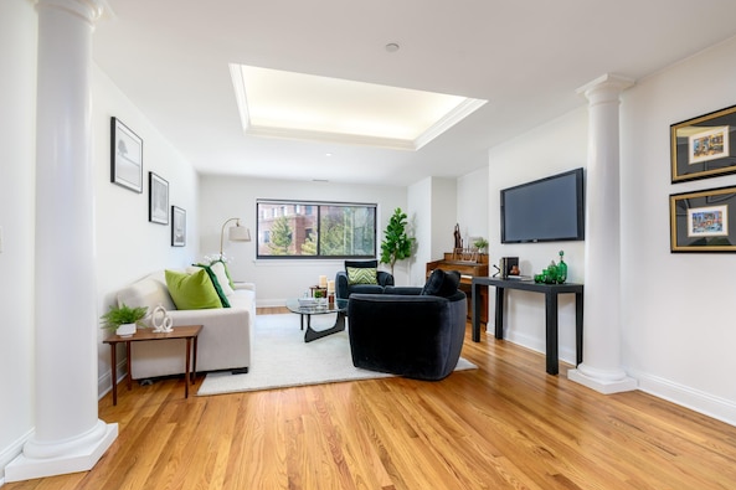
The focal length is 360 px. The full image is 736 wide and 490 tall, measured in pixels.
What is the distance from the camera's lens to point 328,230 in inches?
286

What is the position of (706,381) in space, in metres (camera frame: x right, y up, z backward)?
(2.29, -0.92, -2.35)

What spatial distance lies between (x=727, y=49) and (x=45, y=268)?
4131 mm

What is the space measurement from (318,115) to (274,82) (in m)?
0.86

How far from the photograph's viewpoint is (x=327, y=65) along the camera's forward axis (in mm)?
2675

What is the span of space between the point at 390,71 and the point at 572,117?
192 cm

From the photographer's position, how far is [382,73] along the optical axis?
9.14 ft

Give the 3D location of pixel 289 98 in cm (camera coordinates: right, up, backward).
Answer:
(-84, 157, -392)

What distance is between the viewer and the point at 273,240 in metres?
6.98

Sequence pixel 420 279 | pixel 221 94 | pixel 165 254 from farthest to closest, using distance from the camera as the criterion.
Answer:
pixel 420 279 > pixel 165 254 > pixel 221 94

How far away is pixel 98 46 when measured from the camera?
2428 mm

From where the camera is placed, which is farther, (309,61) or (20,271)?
(309,61)

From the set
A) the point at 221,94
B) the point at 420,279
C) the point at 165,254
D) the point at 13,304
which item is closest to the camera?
the point at 13,304

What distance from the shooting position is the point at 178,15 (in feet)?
6.91

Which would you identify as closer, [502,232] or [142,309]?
[142,309]

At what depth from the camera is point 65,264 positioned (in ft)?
5.83

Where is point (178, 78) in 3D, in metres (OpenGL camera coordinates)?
(-1.48, 1.30, -2.87)

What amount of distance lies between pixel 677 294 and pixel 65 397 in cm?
383

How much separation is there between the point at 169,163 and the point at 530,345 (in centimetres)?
476

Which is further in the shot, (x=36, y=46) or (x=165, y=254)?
(x=165, y=254)

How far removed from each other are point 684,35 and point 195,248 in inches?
254

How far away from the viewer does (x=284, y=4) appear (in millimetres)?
2013

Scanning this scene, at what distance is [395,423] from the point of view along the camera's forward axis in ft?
7.24
